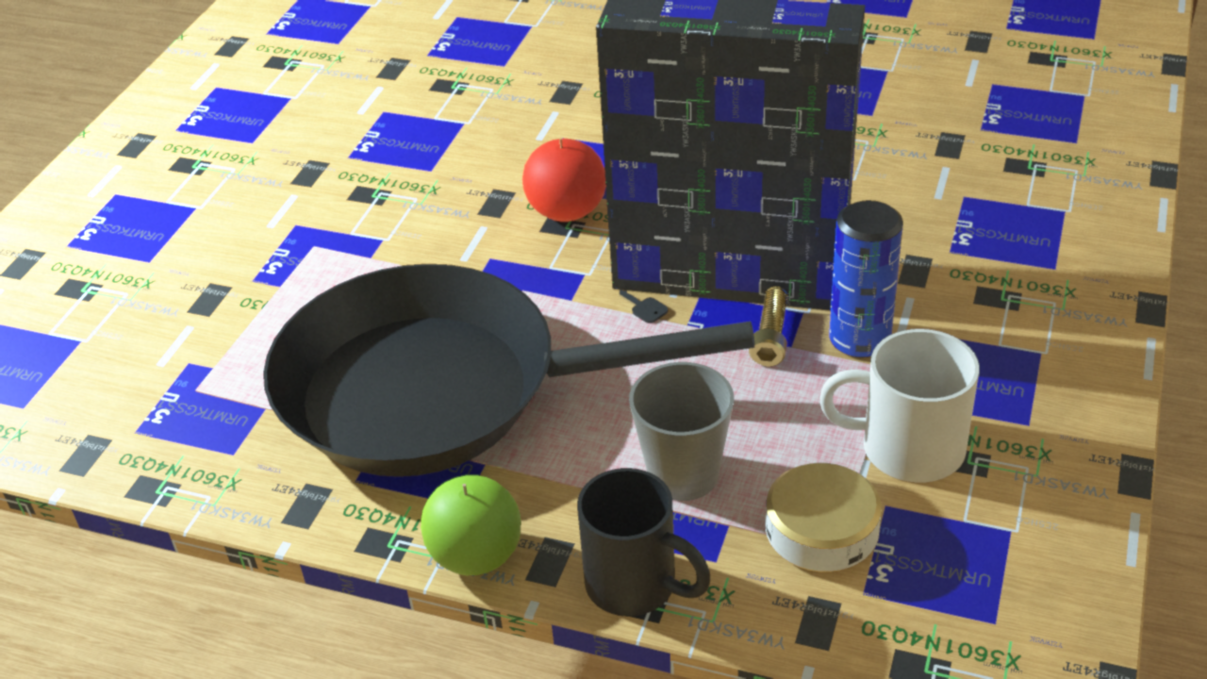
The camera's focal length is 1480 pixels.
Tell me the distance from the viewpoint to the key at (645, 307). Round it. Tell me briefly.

Looks like 4 ft.

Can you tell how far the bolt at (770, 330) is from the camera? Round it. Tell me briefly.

Looks like 4 ft.

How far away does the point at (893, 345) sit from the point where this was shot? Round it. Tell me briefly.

4 ft from the camera.

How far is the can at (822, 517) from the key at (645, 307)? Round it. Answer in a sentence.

I'd say 1 ft.

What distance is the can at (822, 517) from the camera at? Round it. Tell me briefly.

Around 4 ft.

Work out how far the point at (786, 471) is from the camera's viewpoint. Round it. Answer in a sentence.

The camera is 4 ft from the point at (786, 471).

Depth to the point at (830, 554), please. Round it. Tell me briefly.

Maybe 4 ft.

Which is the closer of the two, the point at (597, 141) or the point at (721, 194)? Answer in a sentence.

That would be the point at (721, 194).

